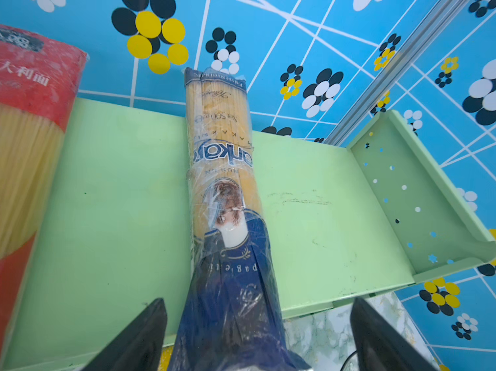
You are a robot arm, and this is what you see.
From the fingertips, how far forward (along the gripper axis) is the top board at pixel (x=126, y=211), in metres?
Approximately 0.08m.

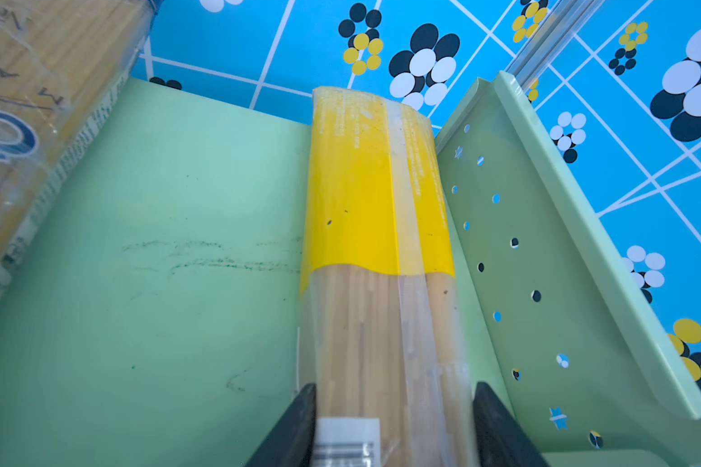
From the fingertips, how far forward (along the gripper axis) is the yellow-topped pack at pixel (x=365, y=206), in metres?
Approximately 0.05m.

